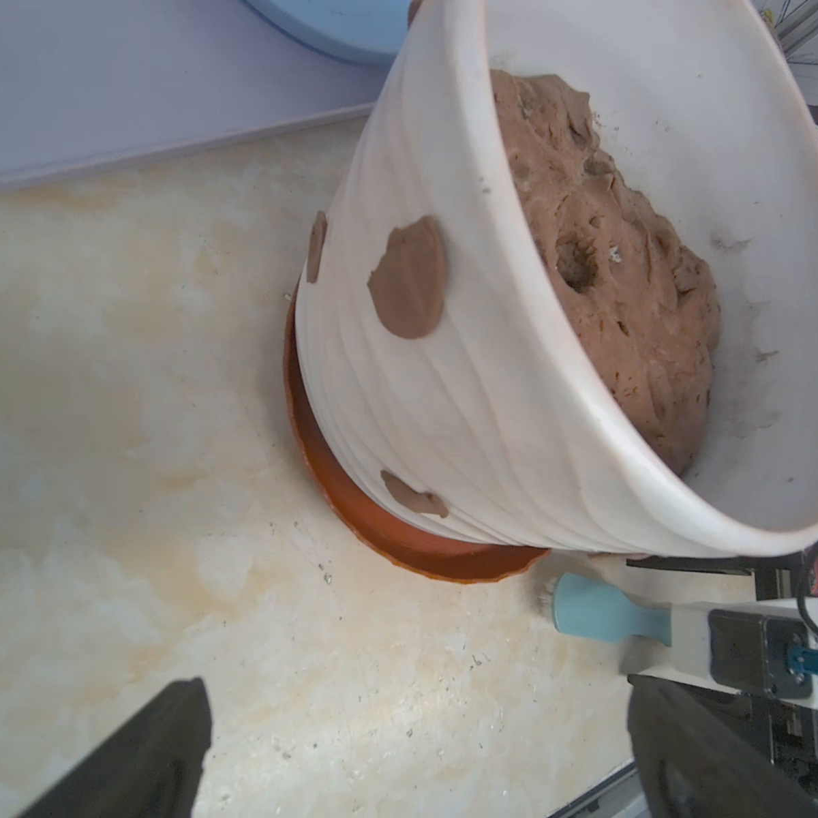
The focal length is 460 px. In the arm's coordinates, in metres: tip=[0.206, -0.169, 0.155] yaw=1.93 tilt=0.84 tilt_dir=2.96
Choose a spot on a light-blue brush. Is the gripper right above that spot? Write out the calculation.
Light-blue brush: pixel (592, 611)
Where the gripper would land: (250, 602)
Gap right in the picture ≈ 0.214 m
Gap up in the picture ≈ -0.016 m
Picture right, in the arm's axes = (cos(yaw), sin(yaw)) = (cos(1.93), sin(1.93)) = (-0.352, 0.936)
Picture up, in the arm's axes = (-sin(yaw), cos(yaw)) = (-0.936, -0.352)
Move = gap right × picture right + gap up × picture up = 0.214 × (-0.352, 0.936) + (-0.016) × (-0.936, -0.352) = (-0.060, 0.206) m
New position = tip + move = (0.206, -0.169) + (-0.060, 0.206) = (0.146, 0.037) m
Distance to move = √((-0.060)² + 0.206²) = 0.215 m
Lined up (within 0.02 m)? 0.215 ≥ 0.02, so no
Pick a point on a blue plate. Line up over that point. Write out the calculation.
Blue plate: pixel (356, 29)
Where the gripper would land: (250, 602)
Gap right in the picture ≈ 0.037 m
Gap up in the picture ≈ 0.314 m
Picture right, in the arm's axes = (cos(yaw), sin(yaw)) = (cos(1.93), sin(1.93)) = (-0.352, 0.936)
Picture up, in the arm's axes = (-sin(yaw), cos(yaw)) = (-0.936, -0.352)
Move = gap right × picture right + gap up × picture up = 0.037 × (-0.352, 0.936) + 0.314 × (-0.936, -0.352) = (-0.307, -0.076) m
New position = tip + move = (0.206, -0.169) + (-0.307, -0.076) = (-0.101, -0.245) m
Distance to move = √((-0.307)² + (-0.076)²) = 0.316 m
Lined up before moving (within 0.02 m)? 0.316 ≥ 0.02, so no
